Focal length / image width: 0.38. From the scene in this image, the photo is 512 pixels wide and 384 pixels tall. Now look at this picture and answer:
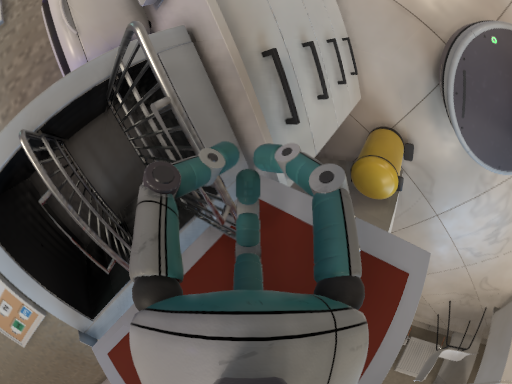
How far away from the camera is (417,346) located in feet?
4.112

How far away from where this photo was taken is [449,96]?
33.9 centimetres

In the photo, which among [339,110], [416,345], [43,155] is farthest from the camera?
[416,345]

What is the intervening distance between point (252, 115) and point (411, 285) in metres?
0.328

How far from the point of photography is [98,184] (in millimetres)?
385

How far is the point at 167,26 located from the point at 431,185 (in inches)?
48.52

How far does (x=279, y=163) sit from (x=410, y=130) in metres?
0.963

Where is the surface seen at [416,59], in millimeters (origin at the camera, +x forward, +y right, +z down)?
(467, 637, -526)

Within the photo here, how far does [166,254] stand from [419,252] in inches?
11.87

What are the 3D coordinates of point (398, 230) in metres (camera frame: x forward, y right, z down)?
(1.096, 0.984, 0.266)

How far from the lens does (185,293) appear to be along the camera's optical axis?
219 millimetres

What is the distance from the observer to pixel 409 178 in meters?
0.837

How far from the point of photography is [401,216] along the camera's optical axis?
101.6 centimetres

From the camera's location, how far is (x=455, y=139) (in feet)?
1.746

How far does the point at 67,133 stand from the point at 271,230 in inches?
16.91

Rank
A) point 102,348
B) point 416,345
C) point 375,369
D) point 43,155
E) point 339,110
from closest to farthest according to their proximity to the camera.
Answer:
point 375,369, point 102,348, point 43,155, point 339,110, point 416,345

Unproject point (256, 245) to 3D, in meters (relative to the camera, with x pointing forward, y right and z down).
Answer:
(0.114, 0.000, 0.032)

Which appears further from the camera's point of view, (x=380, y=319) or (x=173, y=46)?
(x=173, y=46)

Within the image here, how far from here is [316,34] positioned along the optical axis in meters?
0.397

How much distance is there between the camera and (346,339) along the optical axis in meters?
0.032

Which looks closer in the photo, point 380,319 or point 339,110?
point 380,319

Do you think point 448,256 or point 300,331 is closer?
point 300,331

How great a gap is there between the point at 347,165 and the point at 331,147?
0.144 meters
